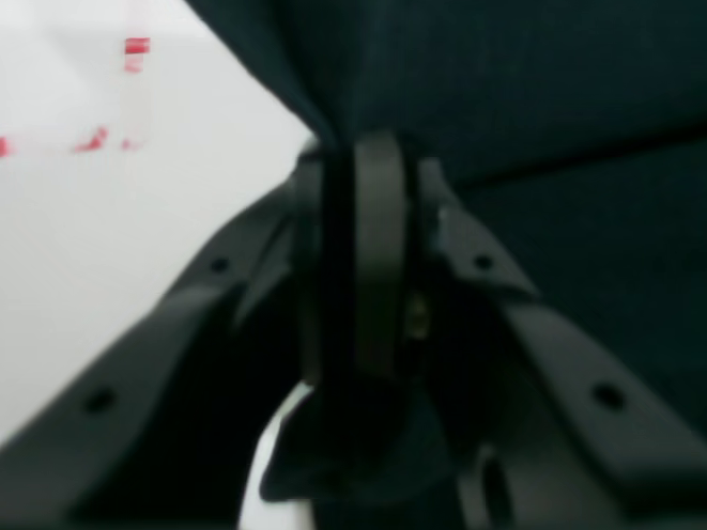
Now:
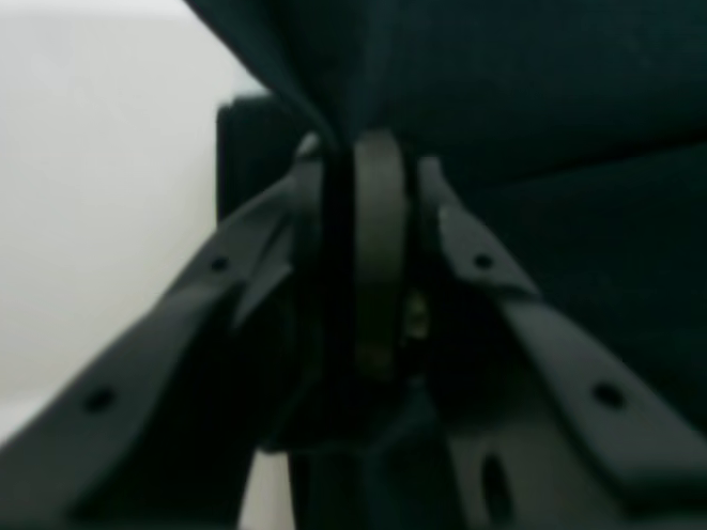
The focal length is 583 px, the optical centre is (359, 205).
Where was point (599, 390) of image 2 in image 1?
on the gripper
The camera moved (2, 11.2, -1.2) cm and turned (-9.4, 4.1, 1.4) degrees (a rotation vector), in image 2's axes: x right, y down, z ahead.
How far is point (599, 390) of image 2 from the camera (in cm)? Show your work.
Match in image 1: it moves with the camera, so can't triangulate
Depth by eye ≈ 6.3 cm
